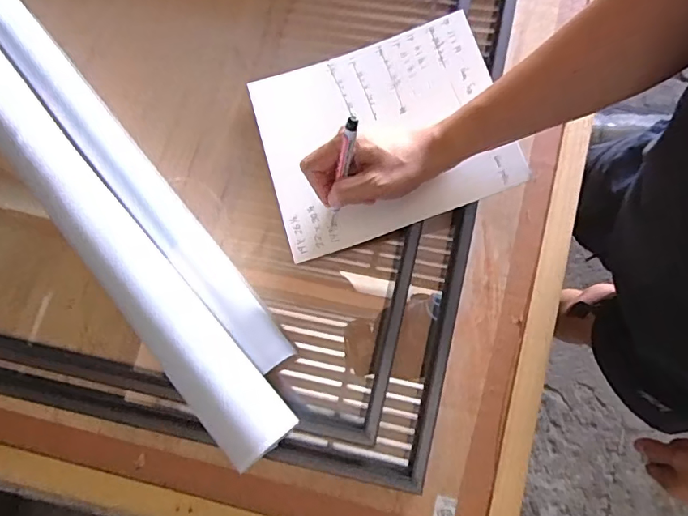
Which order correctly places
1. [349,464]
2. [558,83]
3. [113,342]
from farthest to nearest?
1. [113,342]
2. [349,464]
3. [558,83]

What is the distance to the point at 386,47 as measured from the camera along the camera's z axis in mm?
537

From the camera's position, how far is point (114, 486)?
1.596 feet

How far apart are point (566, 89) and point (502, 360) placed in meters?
0.25

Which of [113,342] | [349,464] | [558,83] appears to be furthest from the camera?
[113,342]

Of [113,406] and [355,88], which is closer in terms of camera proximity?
[113,406]

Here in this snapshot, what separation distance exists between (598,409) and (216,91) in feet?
3.75

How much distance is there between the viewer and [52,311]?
0.52 m

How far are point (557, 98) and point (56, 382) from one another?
0.52m

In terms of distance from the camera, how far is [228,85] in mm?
575

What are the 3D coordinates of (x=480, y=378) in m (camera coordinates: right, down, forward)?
(0.135, 0.119, 0.487)

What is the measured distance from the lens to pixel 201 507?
0.47 m

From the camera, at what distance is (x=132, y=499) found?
48.3cm

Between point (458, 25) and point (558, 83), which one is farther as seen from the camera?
point (458, 25)

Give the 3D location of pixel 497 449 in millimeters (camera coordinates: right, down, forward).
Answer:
(150, 188, 481)

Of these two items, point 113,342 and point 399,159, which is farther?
point 113,342

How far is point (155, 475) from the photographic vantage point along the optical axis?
1.599ft

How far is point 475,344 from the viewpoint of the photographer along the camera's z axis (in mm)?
496

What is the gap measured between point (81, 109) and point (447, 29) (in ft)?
1.24

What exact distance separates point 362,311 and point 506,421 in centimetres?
17.8

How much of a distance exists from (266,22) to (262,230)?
0.26 meters

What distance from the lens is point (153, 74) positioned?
0.57 meters

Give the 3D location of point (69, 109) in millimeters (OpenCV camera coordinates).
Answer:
(-272, -147, 513)
